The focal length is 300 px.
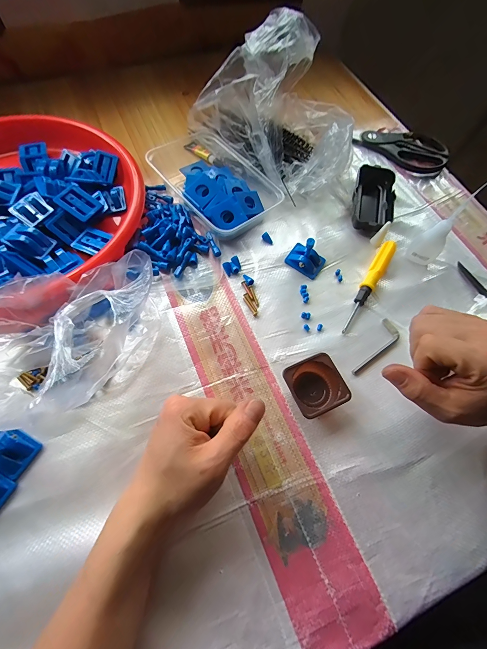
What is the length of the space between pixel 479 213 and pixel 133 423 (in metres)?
0.566

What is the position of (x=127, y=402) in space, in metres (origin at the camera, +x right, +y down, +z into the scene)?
(-0.117, 0.078, 0.301)

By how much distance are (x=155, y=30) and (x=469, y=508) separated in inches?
34.14

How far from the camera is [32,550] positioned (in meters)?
0.246

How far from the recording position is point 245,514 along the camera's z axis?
0.875 ft

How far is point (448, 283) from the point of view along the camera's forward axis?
1.289ft

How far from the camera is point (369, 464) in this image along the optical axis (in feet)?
0.951

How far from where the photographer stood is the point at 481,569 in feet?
0.851

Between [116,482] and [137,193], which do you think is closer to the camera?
[116,482]

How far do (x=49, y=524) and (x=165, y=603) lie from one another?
11.8 cm

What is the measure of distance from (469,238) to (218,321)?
381 mm

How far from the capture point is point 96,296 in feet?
0.904

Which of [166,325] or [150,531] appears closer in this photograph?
[150,531]

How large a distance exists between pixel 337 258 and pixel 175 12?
0.579 m

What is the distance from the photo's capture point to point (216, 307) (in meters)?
0.353

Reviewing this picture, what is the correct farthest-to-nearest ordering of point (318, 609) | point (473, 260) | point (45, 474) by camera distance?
point (473, 260), point (45, 474), point (318, 609)

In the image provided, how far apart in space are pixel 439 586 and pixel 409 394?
0.168m

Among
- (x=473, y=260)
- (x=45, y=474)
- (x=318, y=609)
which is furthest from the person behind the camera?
(x=473, y=260)

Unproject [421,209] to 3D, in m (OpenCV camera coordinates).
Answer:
(0.267, -0.174, 0.450)

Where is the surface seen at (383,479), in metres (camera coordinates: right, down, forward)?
(0.133, 0.148, 0.285)

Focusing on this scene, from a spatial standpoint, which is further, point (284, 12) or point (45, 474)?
point (284, 12)

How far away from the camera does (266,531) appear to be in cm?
26.2

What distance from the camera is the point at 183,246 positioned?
371 mm
